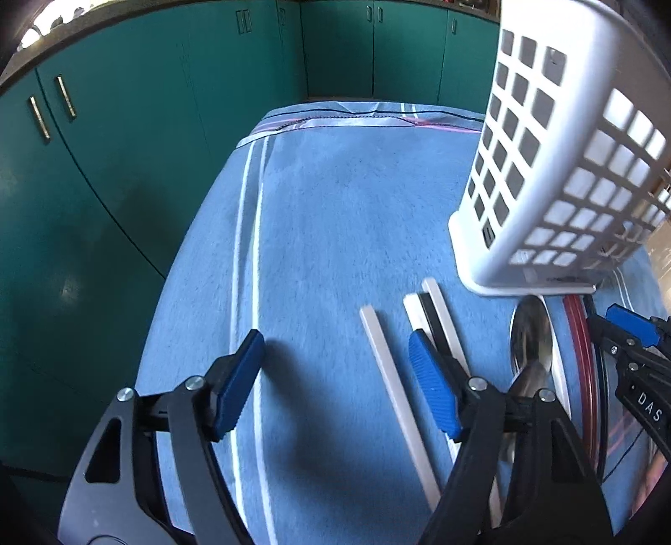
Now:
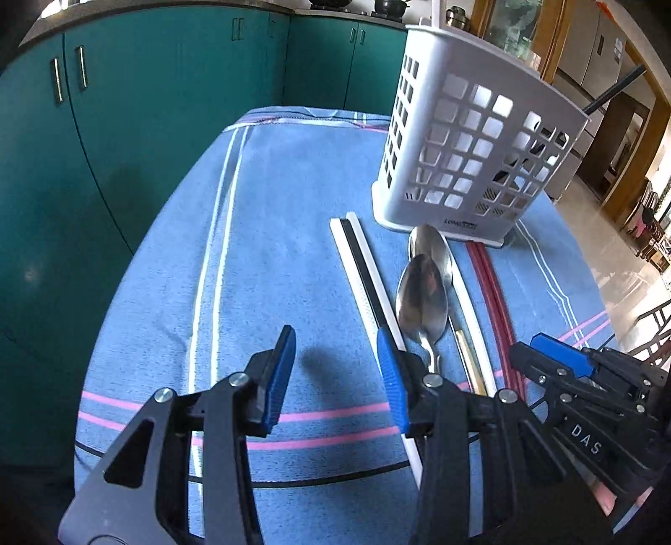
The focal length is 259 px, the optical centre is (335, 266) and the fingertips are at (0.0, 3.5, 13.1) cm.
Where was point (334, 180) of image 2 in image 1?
[396, 214]
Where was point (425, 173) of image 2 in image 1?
[545, 232]
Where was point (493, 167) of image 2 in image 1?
[621, 219]
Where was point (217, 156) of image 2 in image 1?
[230, 189]
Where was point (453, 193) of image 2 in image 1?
[567, 251]
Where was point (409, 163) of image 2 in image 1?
[528, 220]
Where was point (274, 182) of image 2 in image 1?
[312, 225]
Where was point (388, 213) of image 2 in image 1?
[482, 276]
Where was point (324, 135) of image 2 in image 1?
[370, 140]
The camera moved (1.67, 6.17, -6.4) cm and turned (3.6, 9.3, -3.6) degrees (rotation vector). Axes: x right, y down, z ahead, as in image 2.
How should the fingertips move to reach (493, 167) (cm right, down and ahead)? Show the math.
In image 1: (621, 219)
Lens distortion: too large to triangulate
Depth ≈ 15.1 cm
Right of the camera ≈ 11.4 cm
Down from the camera ≈ -7.2 cm
Offset = (right, down, depth) - fingertips = (11.4, -7.2, 15.1) - (0.0, 3.5, 13.1) = (11.4, -10.7, 2.0) cm
Between the fingers? no
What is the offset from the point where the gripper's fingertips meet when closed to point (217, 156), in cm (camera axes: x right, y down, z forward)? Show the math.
In image 1: (230, 189)
Lens distortion: too large to triangulate
Depth ≈ 24.5 cm
Right of the camera ≈ -13.0 cm
Down from the camera ≈ -12.2 cm
Offset = (right, down, depth) - fingertips = (-13.0, -12.2, 24.5) - (0.0, 3.5, 13.1) = (-13.0, -15.7, 11.4) cm
Between the fingers? no
